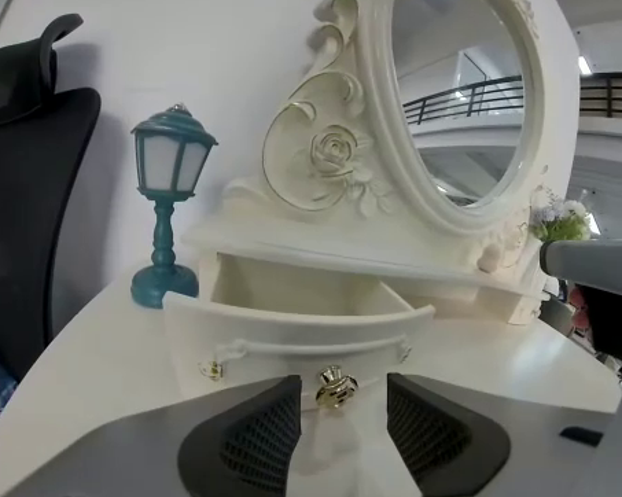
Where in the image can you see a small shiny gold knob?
(335, 390)

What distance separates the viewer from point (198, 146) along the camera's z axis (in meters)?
0.170

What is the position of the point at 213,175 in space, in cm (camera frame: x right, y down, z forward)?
(-14.3, -10.8, 29.1)

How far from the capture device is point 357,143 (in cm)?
25.9

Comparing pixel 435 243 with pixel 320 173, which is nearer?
pixel 320 173

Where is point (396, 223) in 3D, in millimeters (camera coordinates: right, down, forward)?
(135, -43, 312)

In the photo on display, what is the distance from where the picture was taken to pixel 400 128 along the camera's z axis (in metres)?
0.251

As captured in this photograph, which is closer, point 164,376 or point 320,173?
point 164,376

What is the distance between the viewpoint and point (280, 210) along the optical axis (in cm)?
26.8

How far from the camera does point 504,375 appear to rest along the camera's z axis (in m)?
0.168

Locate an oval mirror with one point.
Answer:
(466, 85)

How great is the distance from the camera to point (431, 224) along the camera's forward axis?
1.057 ft

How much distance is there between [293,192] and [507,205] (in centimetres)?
47.5

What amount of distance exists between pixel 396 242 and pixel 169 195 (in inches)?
12.16

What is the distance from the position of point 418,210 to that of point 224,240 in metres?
0.292

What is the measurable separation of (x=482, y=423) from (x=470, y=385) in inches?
7.74

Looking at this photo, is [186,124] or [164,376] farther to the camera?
[186,124]

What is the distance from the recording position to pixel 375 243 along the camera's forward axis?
31.4cm

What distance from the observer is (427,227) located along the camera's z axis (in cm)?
32.5
